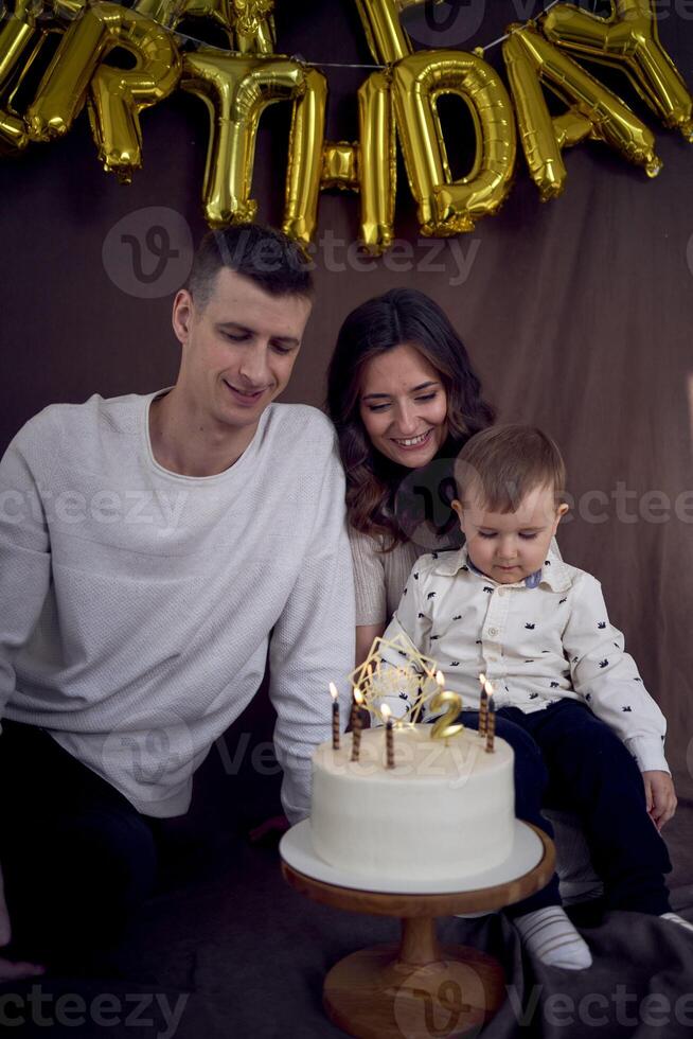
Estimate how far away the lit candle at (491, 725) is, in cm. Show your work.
Endpoints: (491, 698), (488, 752)
Physical size ≈ 7.3 cm
Apparent size = √((491 - 488)² + (752 - 698)²) = 54 px
Focal length ≈ 1020 px
Depth = focal length × physical size / apparent size = 1020 × 7.3 / 54 = 137.9 cm
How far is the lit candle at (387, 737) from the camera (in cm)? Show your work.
Endpoints: (386, 706), (391, 769)
Physical size ≈ 7.9 cm
Apparent size = √((391 - 386)² + (769 - 706)²) = 63 px
Depth = focal length × physical size / apparent size = 1020 × 7.9 / 63 = 127.9 cm
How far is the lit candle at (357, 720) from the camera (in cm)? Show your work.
Endpoints: (357, 688), (357, 762)
Physical size ≈ 9.6 cm
Apparent size = 762 - 688 = 74 px
Depth = focal length × physical size / apparent size = 1020 × 9.6 / 74 = 132.3 cm
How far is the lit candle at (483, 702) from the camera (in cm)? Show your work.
Endpoints: (485, 676), (482, 737)
Physical size ≈ 8.1 cm
Apparent size = √((485 - 482)² + (737 - 676)²) = 61 px
Depth = focal length × physical size / apparent size = 1020 × 8.1 / 61 = 135.4 cm
